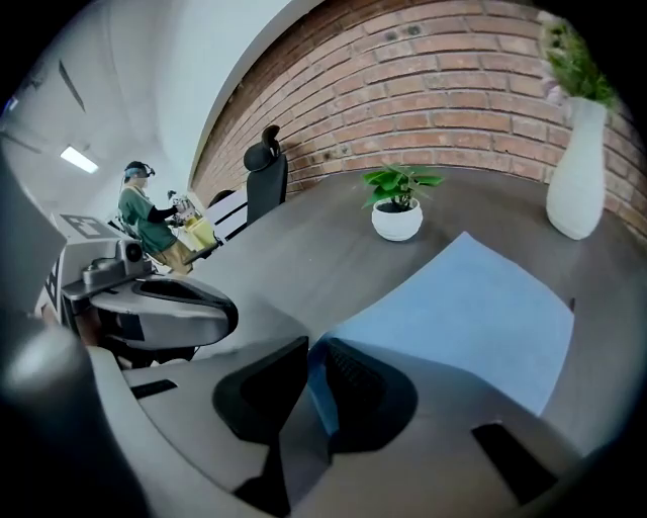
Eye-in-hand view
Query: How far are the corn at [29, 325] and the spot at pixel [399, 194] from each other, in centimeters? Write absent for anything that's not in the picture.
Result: absent
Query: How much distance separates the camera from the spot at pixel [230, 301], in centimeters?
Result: Roughly 10.4 centimeters from the viewpoint.
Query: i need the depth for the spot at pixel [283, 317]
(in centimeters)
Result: 15.3 centimeters or so.
